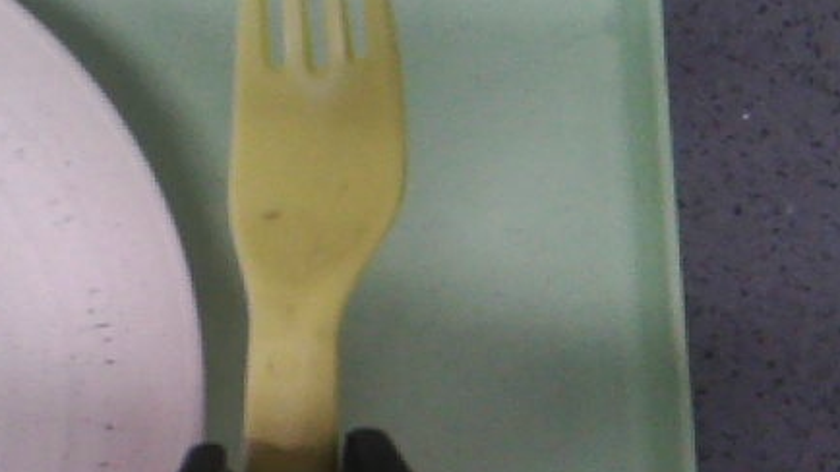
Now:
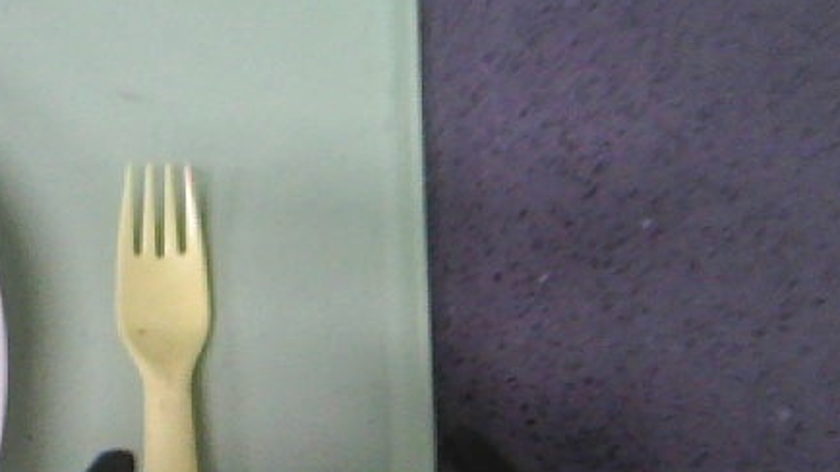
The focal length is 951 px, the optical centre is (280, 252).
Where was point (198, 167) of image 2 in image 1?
hidden
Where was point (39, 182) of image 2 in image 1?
[192, 109]
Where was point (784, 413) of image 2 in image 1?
out of view
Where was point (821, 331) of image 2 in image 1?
out of view
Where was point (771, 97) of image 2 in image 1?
out of view
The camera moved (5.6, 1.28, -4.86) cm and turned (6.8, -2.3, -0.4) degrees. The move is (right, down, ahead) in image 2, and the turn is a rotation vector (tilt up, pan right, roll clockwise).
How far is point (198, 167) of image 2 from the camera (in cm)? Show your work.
Match in image 1: hidden, so can't triangulate
Estimated depth ≈ 27.2 cm
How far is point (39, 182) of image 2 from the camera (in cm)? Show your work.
Match in image 1: (192, 109)
Lens distortion: small
Without the rotation = (192, 109) rotated by (-6.8, 2.3, 0.4) degrees = (232, 223)
Shift in x = 232 - 39 = 193 px
Pixels from centre = 232 - 280 = -48 px
Depth = (focal length · move right - pixels from centre · move ahead) / shift = (951 · 5.6 - (-48) · (-4.86)) / 193 = (5325.6 - 233.28) / 193 = 5092.32 / 193 = 26.4 cm
